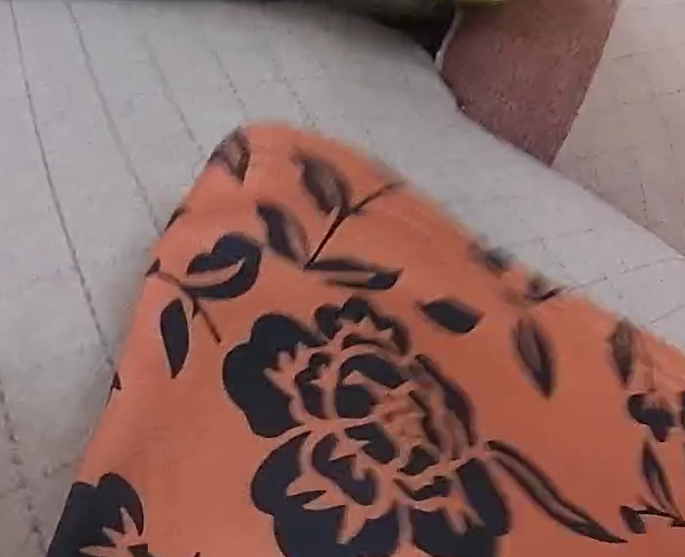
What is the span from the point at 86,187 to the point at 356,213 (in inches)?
4.75

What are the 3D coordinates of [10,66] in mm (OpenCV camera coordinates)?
(-176, -134, 291)

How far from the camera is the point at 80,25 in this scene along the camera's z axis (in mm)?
348

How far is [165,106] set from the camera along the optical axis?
0.993ft

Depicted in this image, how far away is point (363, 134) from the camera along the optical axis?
34.6cm

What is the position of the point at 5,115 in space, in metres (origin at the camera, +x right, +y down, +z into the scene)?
(-0.157, -0.091, 0.257)

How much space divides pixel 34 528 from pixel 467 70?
1.421ft

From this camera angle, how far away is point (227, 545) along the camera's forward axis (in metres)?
0.111

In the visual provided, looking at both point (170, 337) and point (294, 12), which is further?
point (294, 12)

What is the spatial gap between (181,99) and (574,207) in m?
0.265

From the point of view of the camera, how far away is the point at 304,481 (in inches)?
4.94

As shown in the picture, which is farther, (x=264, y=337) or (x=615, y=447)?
(x=615, y=447)

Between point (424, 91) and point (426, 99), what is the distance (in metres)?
0.013

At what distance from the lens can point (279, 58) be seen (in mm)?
384

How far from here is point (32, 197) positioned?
0.724 feet

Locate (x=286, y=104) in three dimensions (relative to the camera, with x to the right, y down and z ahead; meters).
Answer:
(-0.029, -0.103, 0.343)

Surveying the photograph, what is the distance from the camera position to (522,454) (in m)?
0.161

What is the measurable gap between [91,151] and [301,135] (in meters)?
0.119

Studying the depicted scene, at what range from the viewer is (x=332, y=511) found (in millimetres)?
123

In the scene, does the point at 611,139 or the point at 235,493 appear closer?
the point at 235,493

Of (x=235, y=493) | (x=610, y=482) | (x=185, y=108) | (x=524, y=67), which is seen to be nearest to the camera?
(x=235, y=493)

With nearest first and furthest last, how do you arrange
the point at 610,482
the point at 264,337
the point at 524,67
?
1. the point at 264,337
2. the point at 610,482
3. the point at 524,67

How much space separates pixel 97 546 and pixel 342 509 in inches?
2.10
